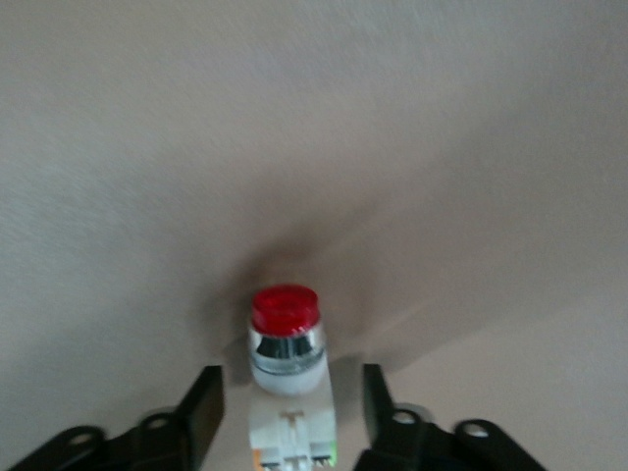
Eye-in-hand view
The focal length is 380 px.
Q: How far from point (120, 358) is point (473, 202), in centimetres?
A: 14.7
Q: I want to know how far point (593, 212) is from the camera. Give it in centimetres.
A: 14.3
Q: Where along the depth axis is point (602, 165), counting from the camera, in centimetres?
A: 13.7
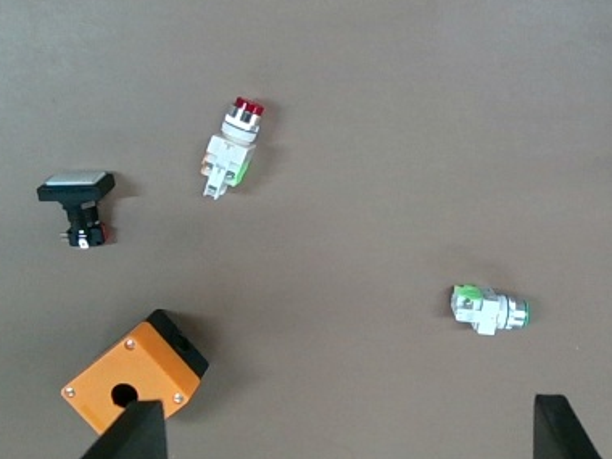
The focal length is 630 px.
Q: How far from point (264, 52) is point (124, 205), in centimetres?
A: 17.8
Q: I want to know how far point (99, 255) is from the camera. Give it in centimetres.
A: 57.3
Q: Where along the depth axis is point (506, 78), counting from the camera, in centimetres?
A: 49.5
